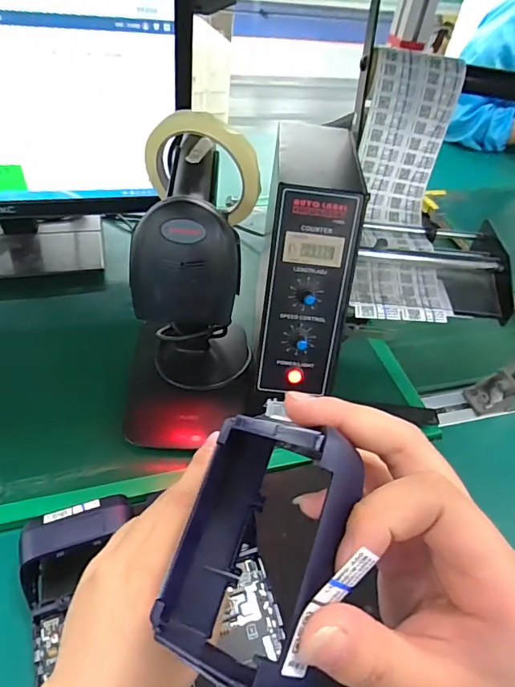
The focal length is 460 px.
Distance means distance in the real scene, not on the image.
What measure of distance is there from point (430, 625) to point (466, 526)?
0.036 m

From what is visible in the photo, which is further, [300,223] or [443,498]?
[300,223]

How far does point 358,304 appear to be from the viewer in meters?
0.395

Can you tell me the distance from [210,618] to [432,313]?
31.0 cm

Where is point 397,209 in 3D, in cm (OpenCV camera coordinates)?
(14.1, -13.4, 46.0)

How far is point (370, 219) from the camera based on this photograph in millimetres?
458

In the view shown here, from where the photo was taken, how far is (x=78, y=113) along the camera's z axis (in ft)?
1.692

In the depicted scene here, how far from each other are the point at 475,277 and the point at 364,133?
16.8cm

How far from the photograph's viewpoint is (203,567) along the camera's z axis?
174 millimetres

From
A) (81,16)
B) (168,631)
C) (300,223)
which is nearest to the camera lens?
(168,631)

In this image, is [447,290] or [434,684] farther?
[447,290]

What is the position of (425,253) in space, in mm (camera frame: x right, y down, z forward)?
(161, -86, 437)

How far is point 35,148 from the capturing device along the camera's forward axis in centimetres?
52.1

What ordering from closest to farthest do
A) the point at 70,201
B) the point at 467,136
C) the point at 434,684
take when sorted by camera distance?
the point at 434,684 < the point at 70,201 < the point at 467,136

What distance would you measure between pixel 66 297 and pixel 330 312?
402mm

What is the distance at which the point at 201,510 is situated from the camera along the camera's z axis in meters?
0.178

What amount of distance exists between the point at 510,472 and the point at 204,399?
38.2cm

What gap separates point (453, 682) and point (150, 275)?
0.241 m

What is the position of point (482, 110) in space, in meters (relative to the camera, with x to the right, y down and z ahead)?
(0.516, -0.535, 1.049)

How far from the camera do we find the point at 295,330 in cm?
39.9

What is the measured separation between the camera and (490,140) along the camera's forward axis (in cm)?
108.4

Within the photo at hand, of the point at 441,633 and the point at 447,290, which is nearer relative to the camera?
the point at 441,633

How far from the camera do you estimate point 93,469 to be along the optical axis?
1.376ft
